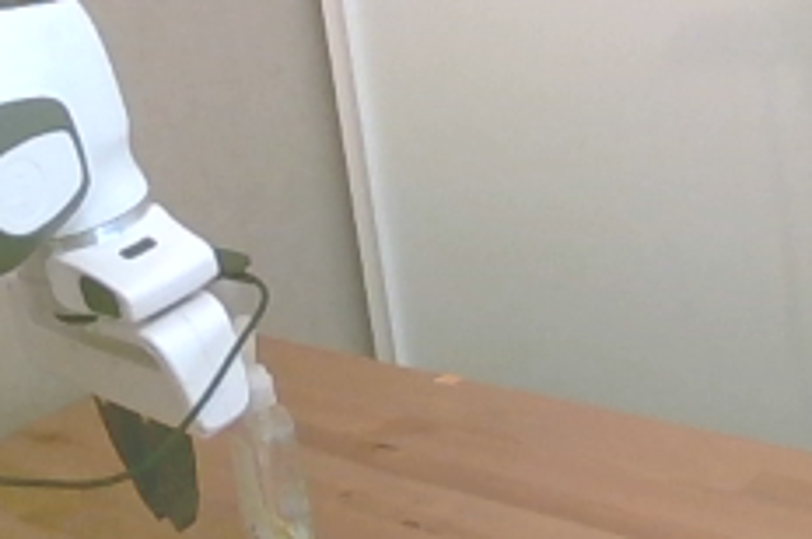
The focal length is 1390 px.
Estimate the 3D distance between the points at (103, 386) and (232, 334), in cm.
11.3
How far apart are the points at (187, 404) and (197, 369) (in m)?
0.021
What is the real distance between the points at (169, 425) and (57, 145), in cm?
20.5
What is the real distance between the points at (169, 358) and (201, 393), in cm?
2.8
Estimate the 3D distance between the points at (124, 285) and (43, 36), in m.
0.139
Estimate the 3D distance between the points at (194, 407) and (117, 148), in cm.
15.0
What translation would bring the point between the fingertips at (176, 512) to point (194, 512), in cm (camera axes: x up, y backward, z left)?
0.4, 1.5, -1.4
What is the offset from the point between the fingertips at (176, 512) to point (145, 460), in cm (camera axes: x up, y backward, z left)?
3.5, 0.7, 1.9
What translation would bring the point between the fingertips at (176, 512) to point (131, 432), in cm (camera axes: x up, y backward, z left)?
5.4, 1.7, 2.5
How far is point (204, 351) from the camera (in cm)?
76.7
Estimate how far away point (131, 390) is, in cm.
81.7
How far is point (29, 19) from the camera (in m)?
0.732
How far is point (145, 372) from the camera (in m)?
0.795
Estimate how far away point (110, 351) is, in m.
0.816
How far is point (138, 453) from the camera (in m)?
0.877
